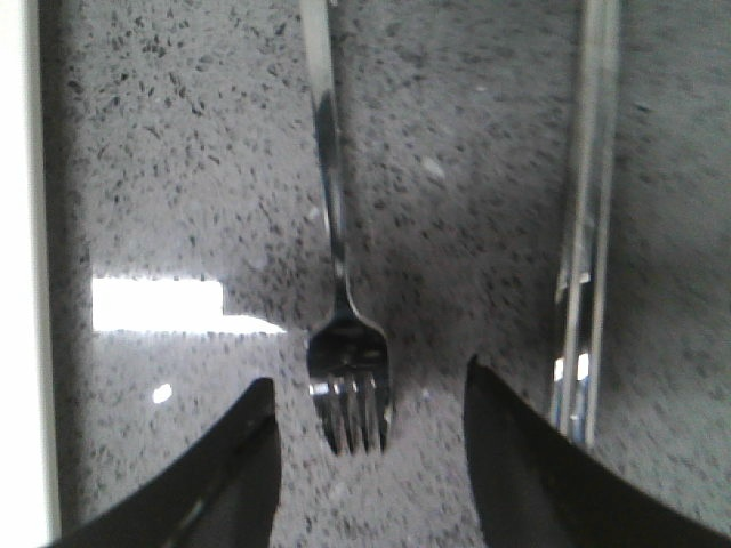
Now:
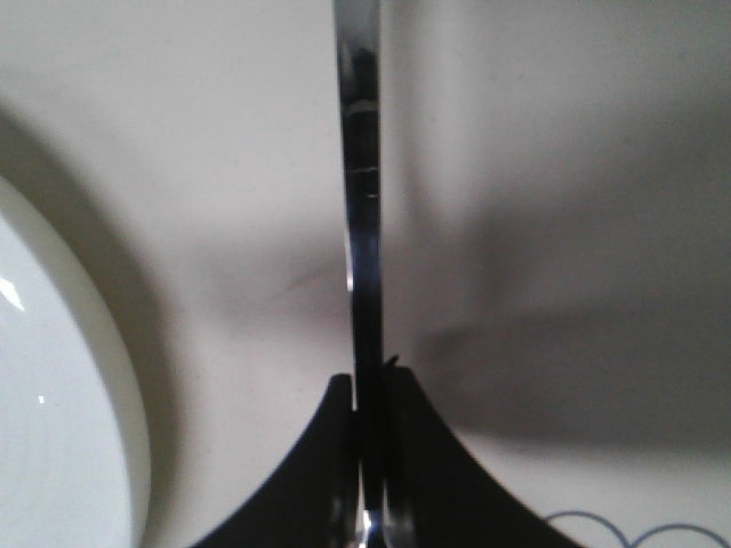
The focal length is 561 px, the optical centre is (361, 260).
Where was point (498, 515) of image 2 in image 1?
on the gripper
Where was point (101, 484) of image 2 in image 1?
out of view
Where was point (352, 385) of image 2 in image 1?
on the gripper
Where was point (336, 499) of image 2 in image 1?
on the gripper
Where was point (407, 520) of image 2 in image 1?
on the gripper
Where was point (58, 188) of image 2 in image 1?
out of view
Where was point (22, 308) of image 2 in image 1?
out of view
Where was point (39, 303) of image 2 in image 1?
out of view
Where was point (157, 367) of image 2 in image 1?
out of view
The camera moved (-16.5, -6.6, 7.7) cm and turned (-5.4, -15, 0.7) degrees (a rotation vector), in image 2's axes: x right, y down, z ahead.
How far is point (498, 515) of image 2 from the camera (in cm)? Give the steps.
In image 1: it moves with the camera, so can't triangulate
Depth ≈ 6.6 cm
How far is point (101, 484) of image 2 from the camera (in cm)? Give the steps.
In image 1: out of view, so can't triangulate
Depth ≈ 16.3 cm
